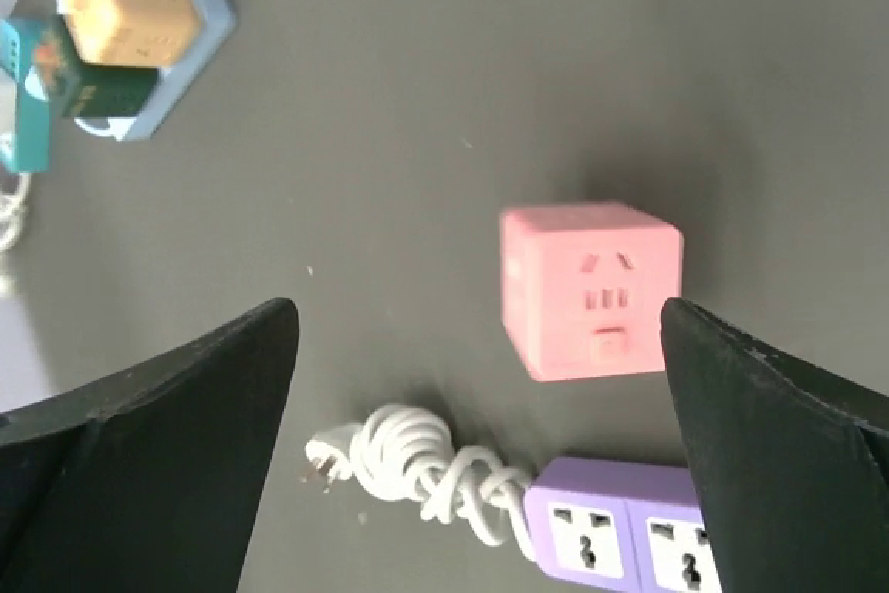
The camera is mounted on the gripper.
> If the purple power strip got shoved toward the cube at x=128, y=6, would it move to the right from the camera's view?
no
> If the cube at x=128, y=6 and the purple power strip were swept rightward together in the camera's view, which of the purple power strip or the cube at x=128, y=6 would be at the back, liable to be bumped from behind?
the cube
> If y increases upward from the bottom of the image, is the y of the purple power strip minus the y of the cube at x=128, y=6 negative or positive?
negative
